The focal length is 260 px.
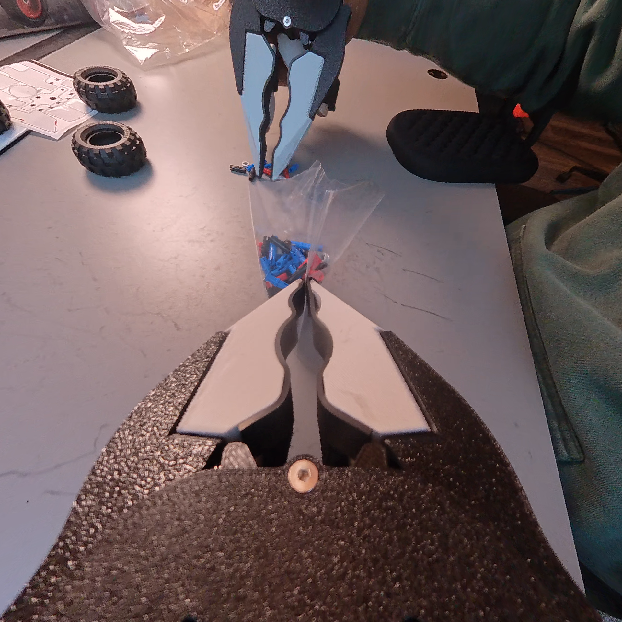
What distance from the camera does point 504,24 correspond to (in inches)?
10.09

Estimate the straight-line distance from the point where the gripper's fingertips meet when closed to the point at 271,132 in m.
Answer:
0.257

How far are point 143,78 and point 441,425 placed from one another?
489 mm

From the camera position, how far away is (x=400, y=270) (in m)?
0.231

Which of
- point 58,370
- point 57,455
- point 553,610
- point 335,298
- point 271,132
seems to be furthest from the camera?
point 271,132

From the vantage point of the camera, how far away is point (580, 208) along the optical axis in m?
0.274

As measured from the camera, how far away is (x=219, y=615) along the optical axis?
3.7cm

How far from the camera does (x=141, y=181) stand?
0.806 feet

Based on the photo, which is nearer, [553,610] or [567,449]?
[553,610]

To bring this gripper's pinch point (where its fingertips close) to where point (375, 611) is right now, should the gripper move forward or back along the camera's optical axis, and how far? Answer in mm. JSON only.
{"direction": "back", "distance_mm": 115}

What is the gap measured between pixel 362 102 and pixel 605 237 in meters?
0.332

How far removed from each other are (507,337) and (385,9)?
1.066ft

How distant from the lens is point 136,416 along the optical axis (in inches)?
2.66

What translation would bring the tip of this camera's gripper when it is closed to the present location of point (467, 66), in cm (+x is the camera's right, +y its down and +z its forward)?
(17.3, -25.5, 13.5)

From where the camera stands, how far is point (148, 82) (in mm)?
332

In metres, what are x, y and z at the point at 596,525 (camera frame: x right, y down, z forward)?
(0.180, 0.135, 0.164)

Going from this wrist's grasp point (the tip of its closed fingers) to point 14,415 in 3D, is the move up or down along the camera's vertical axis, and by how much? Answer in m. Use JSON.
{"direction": "down", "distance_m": 0.073}

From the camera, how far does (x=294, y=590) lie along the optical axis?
0.039m

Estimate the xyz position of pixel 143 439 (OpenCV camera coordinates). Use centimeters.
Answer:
(-4.0, 3.1, 6.2)

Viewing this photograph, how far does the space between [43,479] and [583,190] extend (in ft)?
7.259

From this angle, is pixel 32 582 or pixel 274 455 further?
pixel 274 455

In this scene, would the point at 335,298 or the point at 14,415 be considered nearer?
the point at 335,298

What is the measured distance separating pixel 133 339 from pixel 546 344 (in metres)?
0.295

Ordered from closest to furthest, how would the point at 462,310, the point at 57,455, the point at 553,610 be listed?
the point at 553,610 < the point at 57,455 < the point at 462,310

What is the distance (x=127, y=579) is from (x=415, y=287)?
8.94 inches

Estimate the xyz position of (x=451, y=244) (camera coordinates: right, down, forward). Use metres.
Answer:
(0.137, -0.065, 0.255)

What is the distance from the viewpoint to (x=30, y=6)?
336 millimetres
